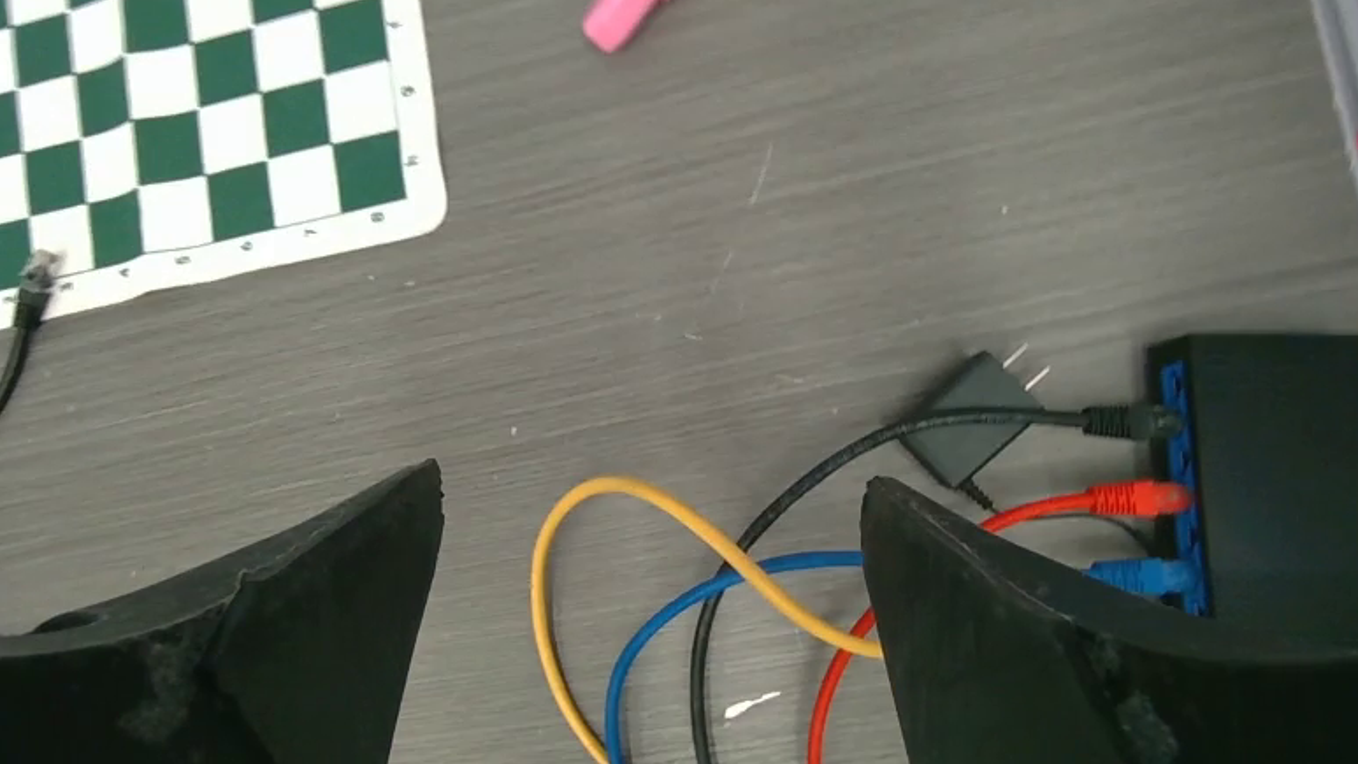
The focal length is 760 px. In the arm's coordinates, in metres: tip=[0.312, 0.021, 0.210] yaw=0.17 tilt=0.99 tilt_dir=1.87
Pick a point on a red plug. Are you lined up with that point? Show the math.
Red plug: at (1137, 497)
Where the gripper would land if lowered straight down: (734, 484)
Offset right in the image ≈ 0.156 m
Offset up in the image ≈ -0.004 m
Image right, in the arm's axes = (cos(yaw), sin(yaw)) = (cos(0.17), sin(0.17)) = (0.986, 0.169)
Image up, in the arm's axes = (-sin(yaw), cos(yaw)) = (-0.169, 0.986)
Move = offset right × image right + offset up × image up = 0.156 × (0.986, 0.169) + (-0.004) × (-0.169, 0.986) = (0.154, 0.022) m
Target = tip + move = (0.312, 0.021) + (0.154, 0.022) = (0.466, 0.043) m
Distance to move = √(0.154² + 0.022²) = 0.156 m
Lined up (within 0.02 m)? 0.156 ≥ 0.02, so no
